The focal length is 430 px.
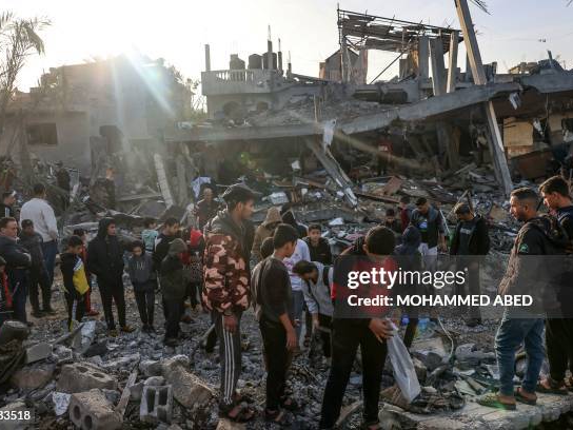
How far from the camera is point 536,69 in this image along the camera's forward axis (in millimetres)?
18328

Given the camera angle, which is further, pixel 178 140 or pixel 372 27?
pixel 372 27

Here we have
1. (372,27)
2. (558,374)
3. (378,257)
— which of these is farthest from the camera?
(372,27)

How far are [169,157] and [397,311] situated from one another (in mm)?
11233

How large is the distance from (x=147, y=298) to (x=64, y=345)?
113 centimetres

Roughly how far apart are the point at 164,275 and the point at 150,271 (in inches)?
19.6

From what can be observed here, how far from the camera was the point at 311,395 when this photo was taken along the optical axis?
4.07m

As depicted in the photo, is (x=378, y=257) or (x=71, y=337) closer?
(x=378, y=257)

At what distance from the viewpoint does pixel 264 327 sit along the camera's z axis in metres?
3.48

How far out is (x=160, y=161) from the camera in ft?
44.5

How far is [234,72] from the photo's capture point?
75.6 ft

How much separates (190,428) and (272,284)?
139 centimetres

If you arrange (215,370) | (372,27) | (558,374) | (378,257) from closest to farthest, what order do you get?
(378,257) < (558,374) < (215,370) < (372,27)

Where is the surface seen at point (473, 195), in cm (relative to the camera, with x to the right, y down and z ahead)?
(529, -55, 1241)

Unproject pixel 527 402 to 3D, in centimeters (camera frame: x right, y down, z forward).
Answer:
(201, 156, 367)

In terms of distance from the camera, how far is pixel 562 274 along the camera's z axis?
12.1ft

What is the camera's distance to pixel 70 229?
1104 centimetres

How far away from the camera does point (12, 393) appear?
13.0 feet

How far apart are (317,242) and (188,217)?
22.3ft

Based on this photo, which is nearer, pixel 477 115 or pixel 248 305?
pixel 248 305

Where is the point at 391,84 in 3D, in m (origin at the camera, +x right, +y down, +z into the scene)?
(4.72, -5.86, 19.66)

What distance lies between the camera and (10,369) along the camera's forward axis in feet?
13.1

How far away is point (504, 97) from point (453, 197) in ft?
9.83
